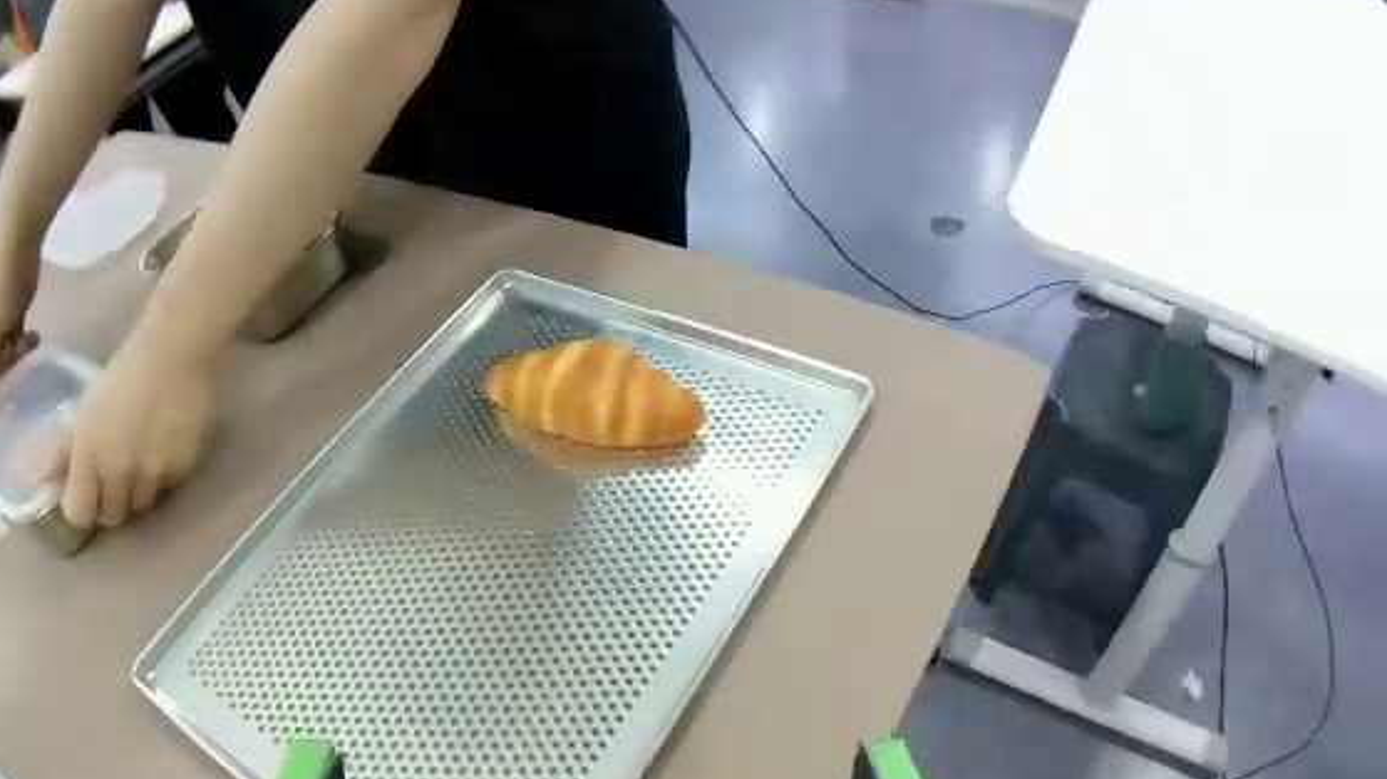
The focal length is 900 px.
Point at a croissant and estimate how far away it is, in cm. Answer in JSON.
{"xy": [594, 393], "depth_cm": 53.5}
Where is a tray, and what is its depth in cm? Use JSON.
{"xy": [445, 688], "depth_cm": 47.9}
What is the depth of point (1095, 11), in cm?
85.6
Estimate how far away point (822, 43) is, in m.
2.649
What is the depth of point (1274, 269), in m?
0.568
